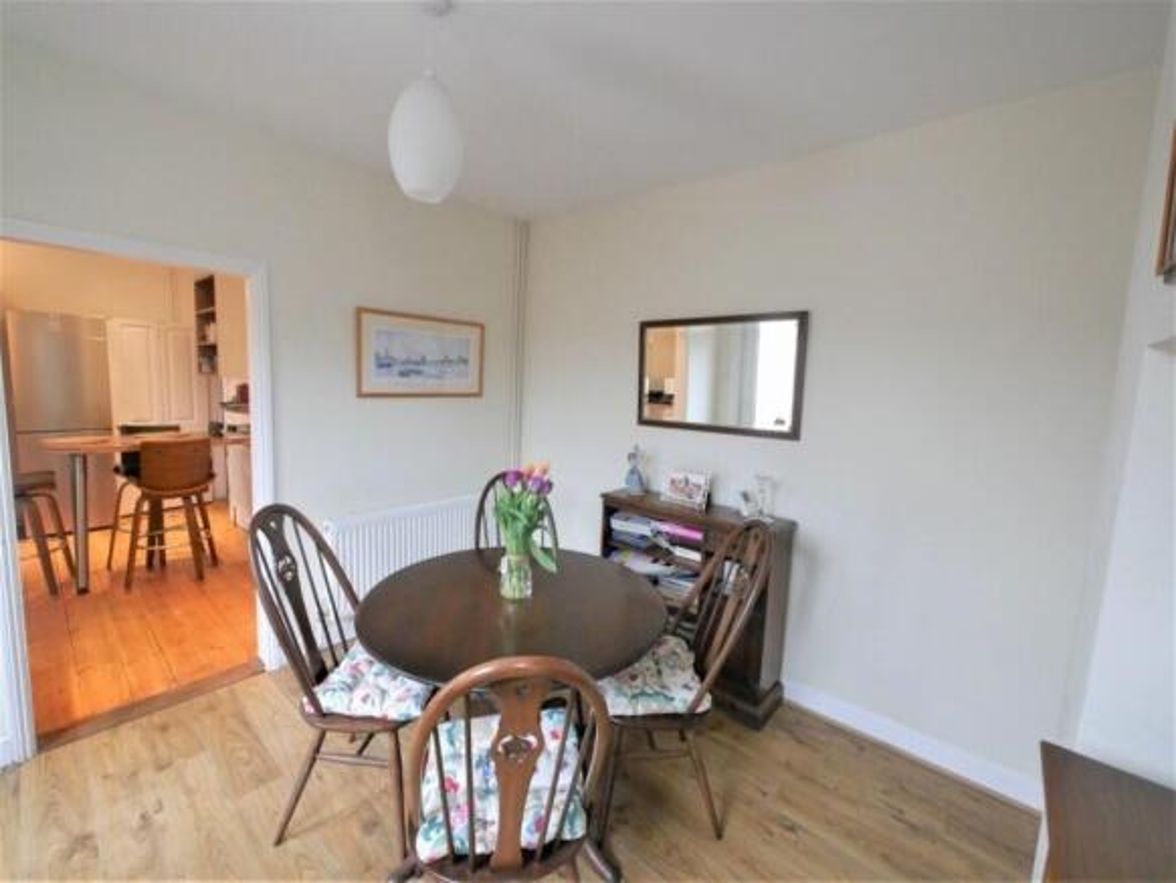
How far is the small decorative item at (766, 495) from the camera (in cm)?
227.2
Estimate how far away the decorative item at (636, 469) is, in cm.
276.7
